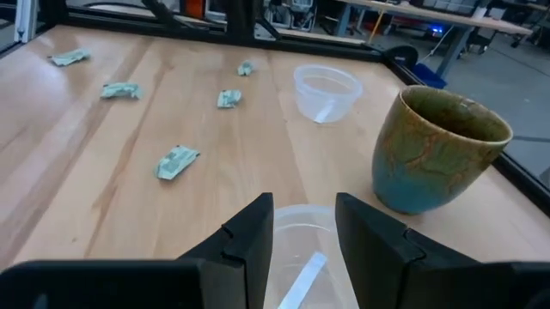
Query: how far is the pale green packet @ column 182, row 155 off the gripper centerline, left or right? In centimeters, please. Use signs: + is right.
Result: -11.3
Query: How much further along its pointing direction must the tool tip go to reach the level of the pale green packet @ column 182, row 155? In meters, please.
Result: 0.190
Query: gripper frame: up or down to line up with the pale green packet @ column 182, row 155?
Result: down
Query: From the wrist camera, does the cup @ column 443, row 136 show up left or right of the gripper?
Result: right
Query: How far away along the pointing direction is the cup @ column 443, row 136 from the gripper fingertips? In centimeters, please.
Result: 11.7
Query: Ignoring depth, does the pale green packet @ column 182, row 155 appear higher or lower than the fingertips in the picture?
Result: higher
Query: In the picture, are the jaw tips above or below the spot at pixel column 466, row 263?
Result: above
